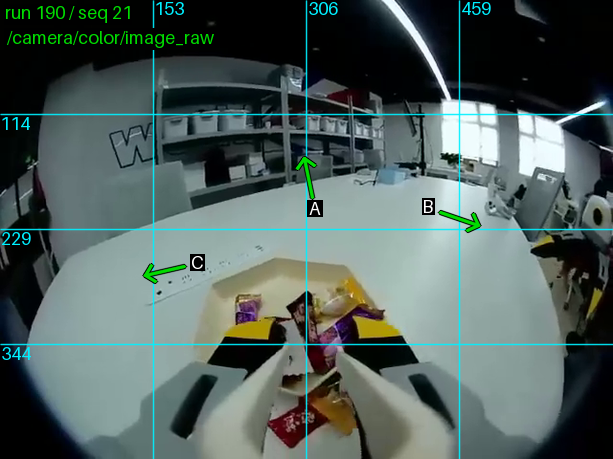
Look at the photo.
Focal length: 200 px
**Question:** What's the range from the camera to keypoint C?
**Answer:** About 31.2 centimetres

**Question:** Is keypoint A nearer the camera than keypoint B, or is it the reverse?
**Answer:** Keypoint B

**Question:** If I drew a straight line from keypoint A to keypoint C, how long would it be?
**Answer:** About 231.8 centimetres

